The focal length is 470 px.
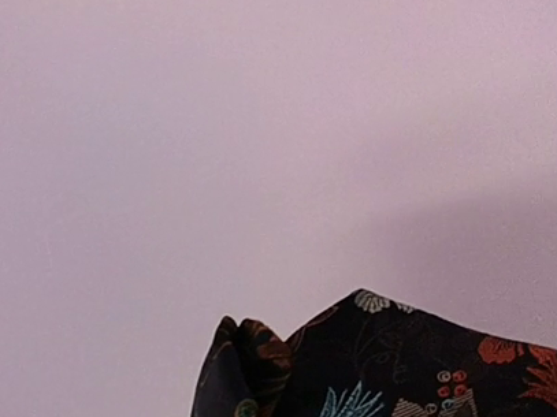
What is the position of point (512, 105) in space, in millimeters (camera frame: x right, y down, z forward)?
(171, -75, 307)

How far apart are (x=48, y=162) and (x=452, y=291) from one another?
0.370 metres

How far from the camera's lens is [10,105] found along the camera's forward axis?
38.4 cm

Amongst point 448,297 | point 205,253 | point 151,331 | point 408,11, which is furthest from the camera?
point 151,331

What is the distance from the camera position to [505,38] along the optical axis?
0.294m

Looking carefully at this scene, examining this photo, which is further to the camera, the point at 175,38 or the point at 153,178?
the point at 153,178

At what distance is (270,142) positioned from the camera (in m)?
0.350

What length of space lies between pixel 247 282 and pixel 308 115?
14.7cm

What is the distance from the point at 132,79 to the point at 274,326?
0.784 feet

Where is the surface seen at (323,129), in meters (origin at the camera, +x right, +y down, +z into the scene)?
(0.034, -0.058, 0.340)

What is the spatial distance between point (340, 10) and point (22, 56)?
0.282 metres

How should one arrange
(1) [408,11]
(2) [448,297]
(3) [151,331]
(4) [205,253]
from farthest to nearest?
(3) [151,331]
(4) [205,253]
(2) [448,297]
(1) [408,11]

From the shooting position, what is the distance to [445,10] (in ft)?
0.975

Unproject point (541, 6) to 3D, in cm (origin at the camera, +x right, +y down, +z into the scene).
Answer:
(19.2, -14.5, 28.1)

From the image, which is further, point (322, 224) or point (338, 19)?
point (322, 224)

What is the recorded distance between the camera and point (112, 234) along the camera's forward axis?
0.401 metres

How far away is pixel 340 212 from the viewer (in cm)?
35.5

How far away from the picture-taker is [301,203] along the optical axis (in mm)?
359

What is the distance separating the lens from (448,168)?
329 millimetres

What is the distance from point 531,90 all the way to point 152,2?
0.292 metres

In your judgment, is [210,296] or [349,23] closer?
[349,23]

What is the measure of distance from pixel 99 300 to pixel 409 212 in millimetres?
298

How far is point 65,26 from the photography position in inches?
13.82
